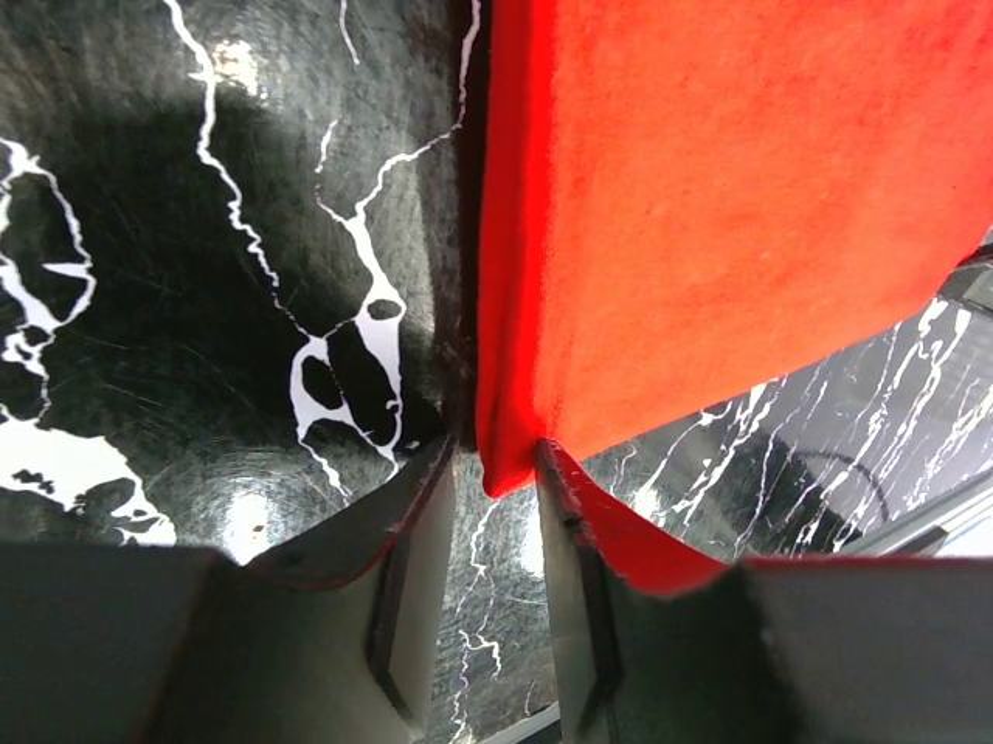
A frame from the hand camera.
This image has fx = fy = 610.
Input: fingertips—the red cloth at (733, 186) distance (m)?
Output: 0.086
